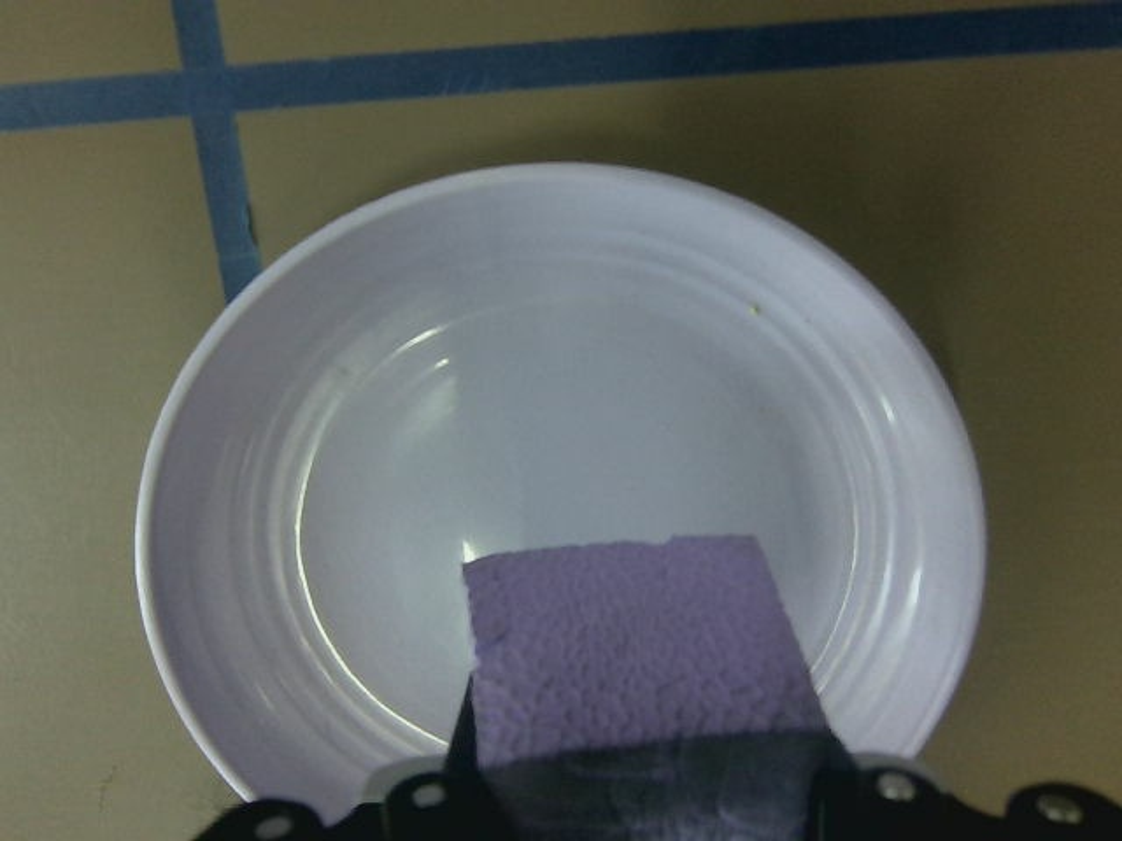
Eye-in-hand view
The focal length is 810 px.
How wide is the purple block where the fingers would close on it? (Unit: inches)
I'd put it at 2.1 inches.
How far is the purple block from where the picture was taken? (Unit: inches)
Depth: 5.4 inches.
